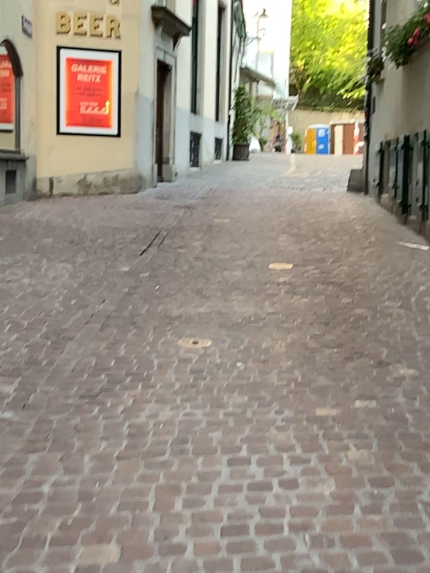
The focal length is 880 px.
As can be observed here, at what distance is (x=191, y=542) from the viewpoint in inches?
106

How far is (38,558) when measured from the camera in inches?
104

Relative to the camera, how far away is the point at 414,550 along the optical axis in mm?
2584

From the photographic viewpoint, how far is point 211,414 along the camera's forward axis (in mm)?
3858

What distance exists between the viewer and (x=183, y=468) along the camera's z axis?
3.28 metres

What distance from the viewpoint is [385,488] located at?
3021 mm

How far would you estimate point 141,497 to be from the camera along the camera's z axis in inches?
120

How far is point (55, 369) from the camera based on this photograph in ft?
14.9
